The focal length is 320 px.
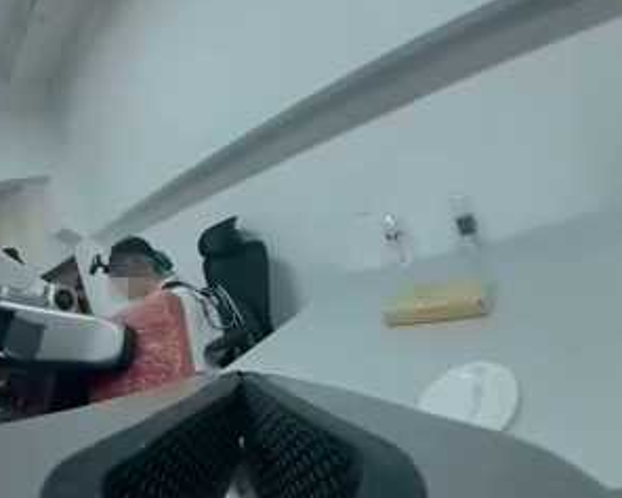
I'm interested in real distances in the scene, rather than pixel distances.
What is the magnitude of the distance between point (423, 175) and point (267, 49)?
78.1 centimetres

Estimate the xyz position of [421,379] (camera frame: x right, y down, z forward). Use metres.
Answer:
(0.180, 0.207, 0.496)

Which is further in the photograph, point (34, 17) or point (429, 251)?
point (34, 17)

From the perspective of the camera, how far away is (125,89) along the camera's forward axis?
158.9 cm

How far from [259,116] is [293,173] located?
0.976 feet

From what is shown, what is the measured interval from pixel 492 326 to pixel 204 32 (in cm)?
156.0

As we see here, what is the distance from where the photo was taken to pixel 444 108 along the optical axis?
105.0 centimetres

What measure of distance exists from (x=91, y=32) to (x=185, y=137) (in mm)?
1379

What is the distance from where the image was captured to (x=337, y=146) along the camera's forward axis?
4.166ft

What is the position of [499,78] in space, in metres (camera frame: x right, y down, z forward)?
(0.653, -0.549, 0.939)

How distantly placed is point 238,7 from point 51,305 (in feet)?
4.73

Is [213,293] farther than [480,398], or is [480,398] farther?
[213,293]

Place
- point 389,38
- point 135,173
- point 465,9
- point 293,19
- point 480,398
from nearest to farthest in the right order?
point 480,398 < point 465,9 < point 389,38 < point 293,19 < point 135,173

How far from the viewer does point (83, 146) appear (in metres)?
1.97

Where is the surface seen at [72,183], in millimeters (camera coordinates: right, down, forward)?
(-2027, -547, 2196)

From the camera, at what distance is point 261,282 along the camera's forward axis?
57.01 inches

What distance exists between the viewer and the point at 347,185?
1298 mm

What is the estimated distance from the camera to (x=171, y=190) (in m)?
1.74

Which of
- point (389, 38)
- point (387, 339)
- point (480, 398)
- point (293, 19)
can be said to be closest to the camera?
point (480, 398)

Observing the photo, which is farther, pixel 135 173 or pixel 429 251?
pixel 135 173

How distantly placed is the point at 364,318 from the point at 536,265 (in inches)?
17.76

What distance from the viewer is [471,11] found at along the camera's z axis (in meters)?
0.80

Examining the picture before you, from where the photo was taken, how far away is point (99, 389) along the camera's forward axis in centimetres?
12.1
